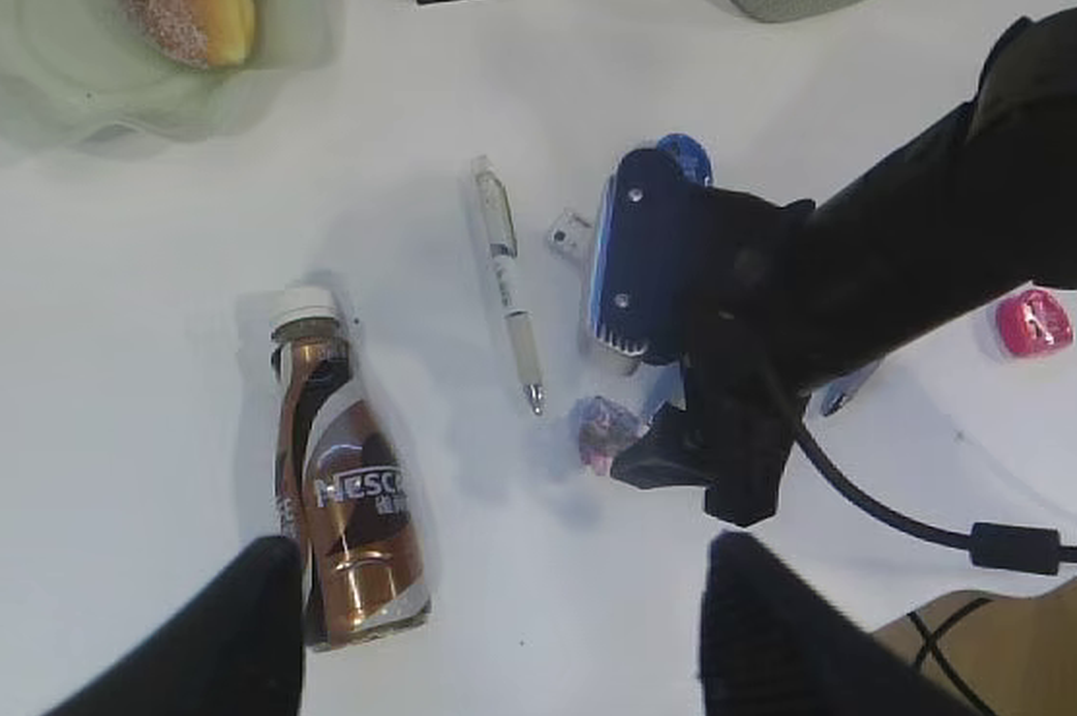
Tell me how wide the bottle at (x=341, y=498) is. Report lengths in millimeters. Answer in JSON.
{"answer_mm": 54}
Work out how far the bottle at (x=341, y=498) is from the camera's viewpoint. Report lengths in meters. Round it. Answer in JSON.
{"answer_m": 0.41}
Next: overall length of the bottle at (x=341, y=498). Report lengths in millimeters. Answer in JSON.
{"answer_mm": 166}
